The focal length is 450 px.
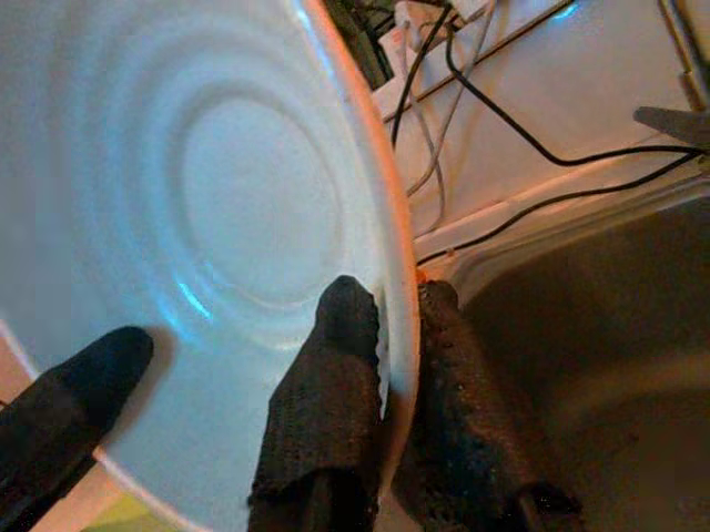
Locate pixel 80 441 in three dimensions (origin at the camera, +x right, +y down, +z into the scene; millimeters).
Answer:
(-87, 57, 138)

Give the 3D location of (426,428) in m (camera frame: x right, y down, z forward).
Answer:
(0.010, 0.025, 0.065)

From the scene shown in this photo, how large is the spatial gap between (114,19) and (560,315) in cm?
43.7

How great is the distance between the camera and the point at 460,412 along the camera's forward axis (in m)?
0.060

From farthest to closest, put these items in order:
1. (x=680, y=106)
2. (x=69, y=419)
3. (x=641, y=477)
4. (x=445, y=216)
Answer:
(x=445, y=216) → (x=680, y=106) → (x=641, y=477) → (x=69, y=419)

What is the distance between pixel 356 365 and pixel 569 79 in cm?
49.0

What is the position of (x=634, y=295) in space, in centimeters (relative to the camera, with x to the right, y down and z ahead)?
(26.2, 3.4, 41.7)

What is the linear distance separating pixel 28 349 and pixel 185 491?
75 millimetres

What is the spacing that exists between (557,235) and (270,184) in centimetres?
39.7

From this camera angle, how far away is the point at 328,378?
6.3 cm

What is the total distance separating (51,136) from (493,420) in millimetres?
159

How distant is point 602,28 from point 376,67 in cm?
28.9

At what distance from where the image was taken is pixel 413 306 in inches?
2.45

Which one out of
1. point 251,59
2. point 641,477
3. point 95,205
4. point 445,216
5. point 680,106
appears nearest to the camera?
point 251,59

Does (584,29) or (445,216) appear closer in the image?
(584,29)

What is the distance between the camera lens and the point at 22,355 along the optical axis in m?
0.151

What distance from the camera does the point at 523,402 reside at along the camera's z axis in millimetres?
63

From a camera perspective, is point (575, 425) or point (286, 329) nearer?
point (286, 329)

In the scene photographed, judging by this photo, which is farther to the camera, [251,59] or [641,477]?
[641,477]

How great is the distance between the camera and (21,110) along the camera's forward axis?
5.38 inches

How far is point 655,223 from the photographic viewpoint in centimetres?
39.4

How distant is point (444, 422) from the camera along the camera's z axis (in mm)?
61

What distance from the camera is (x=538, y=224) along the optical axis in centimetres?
50.0
